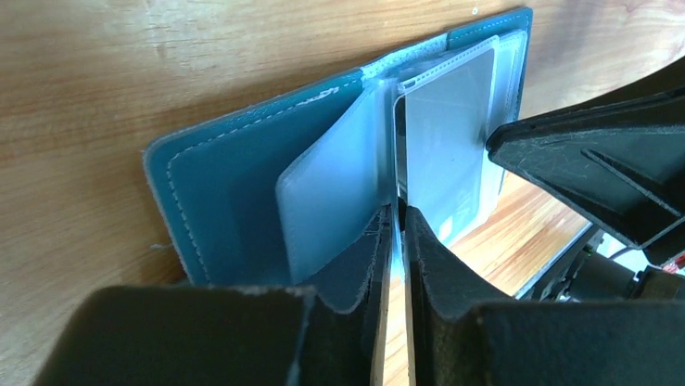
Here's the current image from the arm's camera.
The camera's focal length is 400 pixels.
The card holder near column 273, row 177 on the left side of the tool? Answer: Yes
